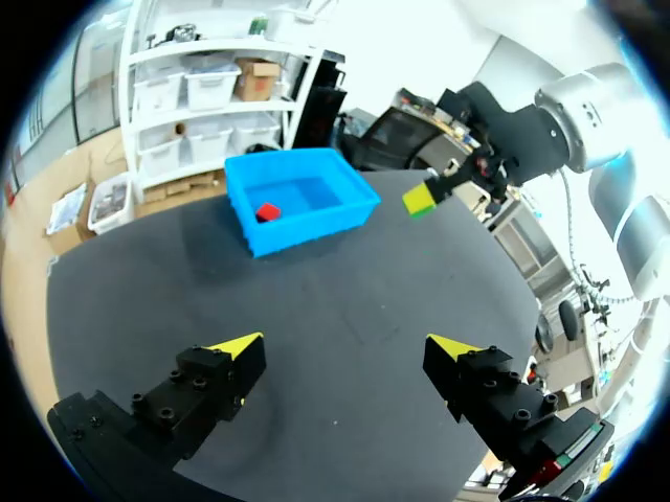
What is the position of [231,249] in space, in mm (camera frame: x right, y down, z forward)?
(-165, -10, 294)

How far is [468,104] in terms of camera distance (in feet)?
0.465

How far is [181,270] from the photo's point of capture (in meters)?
0.243

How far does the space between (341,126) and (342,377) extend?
4.815 ft

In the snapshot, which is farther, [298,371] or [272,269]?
[272,269]

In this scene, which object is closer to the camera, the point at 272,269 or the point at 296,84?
the point at 272,269

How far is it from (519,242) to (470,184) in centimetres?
152.3

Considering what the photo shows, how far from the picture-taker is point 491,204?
1585mm

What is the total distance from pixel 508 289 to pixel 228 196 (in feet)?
2.454

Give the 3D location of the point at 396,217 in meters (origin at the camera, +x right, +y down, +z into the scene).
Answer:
(0.118, -0.089, 0.492)

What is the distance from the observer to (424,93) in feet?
6.898

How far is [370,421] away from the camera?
0.222 m

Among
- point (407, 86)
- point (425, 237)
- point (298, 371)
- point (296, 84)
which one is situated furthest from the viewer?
point (407, 86)

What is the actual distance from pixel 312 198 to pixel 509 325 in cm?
57.2

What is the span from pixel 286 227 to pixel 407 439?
1.122ft

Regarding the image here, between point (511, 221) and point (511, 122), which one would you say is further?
point (511, 221)

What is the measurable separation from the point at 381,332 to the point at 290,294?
142 mm

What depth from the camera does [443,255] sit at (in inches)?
18.87

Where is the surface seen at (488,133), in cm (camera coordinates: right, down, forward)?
(12.6, -10.7, 14.1)

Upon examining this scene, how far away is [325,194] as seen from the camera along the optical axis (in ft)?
1.441

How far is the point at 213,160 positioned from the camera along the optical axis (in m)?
1.151

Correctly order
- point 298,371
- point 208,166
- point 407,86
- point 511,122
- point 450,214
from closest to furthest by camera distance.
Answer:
point 511,122, point 298,371, point 450,214, point 208,166, point 407,86

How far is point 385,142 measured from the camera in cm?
120.2
